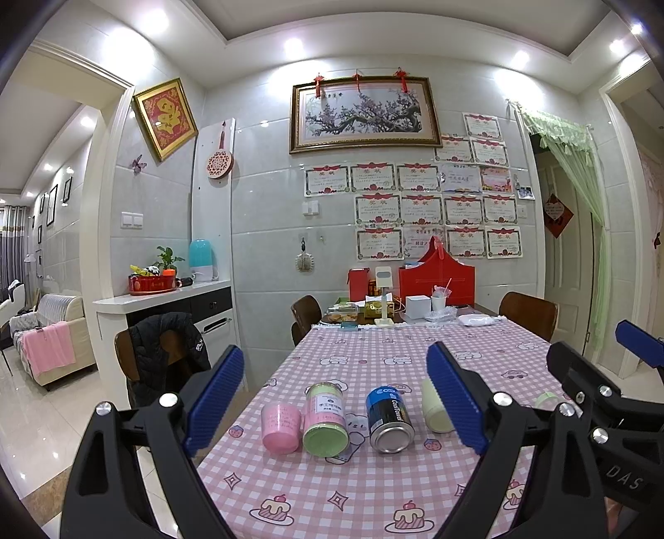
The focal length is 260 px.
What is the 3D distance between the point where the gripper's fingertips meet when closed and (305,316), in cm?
100.5

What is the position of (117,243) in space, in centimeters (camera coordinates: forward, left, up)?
(97.6, 113.3, 17.5)

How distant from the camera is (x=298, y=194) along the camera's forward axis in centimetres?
152.2

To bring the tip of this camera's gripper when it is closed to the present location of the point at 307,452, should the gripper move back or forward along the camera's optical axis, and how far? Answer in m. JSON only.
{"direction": "forward", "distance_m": 0.190}

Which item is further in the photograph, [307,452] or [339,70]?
[339,70]

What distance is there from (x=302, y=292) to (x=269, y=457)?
1.281 metres

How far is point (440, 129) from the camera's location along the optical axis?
1342 mm

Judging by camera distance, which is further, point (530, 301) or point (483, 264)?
point (483, 264)

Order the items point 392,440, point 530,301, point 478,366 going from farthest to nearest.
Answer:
1. point 530,301
2. point 478,366
3. point 392,440

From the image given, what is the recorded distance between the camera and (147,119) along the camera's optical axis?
1015 millimetres

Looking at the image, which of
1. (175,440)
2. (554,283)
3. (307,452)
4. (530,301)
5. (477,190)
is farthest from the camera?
(554,283)

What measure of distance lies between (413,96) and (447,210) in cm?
81.9

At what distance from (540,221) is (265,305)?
1956 mm

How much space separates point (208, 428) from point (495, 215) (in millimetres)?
1711

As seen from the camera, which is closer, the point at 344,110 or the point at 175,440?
the point at 175,440

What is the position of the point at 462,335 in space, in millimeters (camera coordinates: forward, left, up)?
(788, -443, -202)

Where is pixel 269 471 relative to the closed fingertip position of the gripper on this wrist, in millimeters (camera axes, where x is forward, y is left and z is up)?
(144, 90, -238)

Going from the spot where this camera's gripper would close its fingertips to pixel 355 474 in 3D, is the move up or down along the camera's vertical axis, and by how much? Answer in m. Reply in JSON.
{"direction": "down", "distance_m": 0.234}

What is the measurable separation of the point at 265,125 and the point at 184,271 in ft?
3.719

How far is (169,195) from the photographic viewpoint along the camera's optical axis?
4.503 ft

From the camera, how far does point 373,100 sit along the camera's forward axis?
1.374m

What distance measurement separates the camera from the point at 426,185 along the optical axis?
1.398m

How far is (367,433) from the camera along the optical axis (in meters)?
0.366

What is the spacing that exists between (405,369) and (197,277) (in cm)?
139.2

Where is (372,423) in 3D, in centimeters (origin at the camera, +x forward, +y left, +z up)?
(32.6, -5.7, -21.4)

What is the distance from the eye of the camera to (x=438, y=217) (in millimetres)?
1405

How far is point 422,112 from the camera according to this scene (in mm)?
1334
